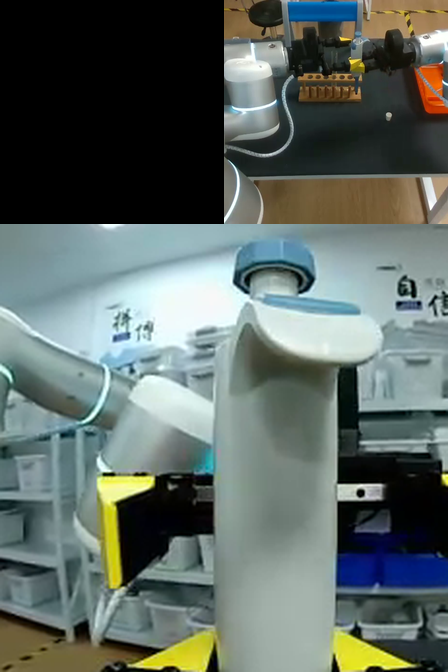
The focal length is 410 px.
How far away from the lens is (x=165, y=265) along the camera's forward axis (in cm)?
281.9

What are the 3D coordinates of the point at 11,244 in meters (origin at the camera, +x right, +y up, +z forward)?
(-1.513, 1.424, 2.312)

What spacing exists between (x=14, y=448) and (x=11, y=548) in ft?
2.93

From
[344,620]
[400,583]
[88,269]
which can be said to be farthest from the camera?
[88,269]

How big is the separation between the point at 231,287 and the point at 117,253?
0.90m

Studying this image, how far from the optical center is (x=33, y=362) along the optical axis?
541mm

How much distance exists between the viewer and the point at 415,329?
85.07 inches

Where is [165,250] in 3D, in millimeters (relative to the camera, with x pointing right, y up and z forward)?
(-448, 1418, 2683)

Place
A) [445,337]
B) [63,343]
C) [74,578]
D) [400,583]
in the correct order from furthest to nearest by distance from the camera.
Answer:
[63,343] → [74,578] → [445,337] → [400,583]

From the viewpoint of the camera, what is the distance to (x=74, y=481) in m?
2.59

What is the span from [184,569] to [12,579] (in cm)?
150.6

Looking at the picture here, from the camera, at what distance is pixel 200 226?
239.4 centimetres

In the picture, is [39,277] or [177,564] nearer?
[177,564]

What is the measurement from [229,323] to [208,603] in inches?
68.19

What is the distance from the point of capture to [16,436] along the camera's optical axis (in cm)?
261.1

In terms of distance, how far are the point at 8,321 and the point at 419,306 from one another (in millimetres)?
2321

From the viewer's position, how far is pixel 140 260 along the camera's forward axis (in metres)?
2.81

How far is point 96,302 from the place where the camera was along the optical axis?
9.944 feet

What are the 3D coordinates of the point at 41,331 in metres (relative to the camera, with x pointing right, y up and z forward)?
(-1.614, 1.034, 3.251)

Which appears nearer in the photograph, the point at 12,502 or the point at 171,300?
the point at 171,300

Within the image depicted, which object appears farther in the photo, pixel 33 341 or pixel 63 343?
pixel 63 343

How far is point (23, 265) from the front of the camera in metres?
2.65

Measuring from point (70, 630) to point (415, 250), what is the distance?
3.27 m
